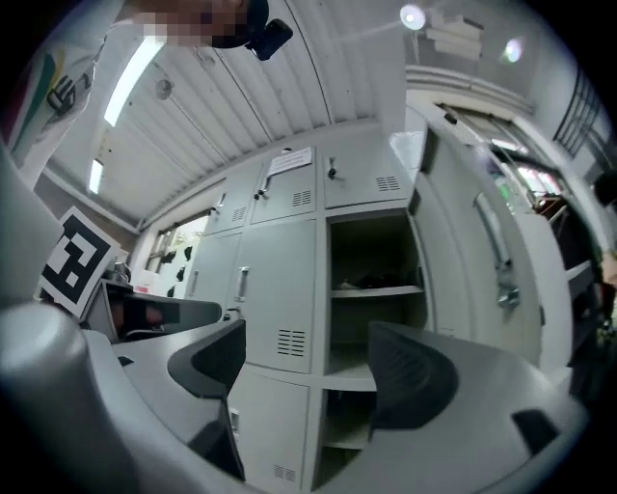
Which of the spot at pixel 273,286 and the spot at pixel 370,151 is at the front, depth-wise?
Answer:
the spot at pixel 273,286
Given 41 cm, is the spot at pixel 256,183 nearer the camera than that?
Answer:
no
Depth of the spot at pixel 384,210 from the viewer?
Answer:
38.4 cm
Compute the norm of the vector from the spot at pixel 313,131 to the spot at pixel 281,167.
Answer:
117.0 cm
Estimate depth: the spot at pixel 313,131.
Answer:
131.6 cm
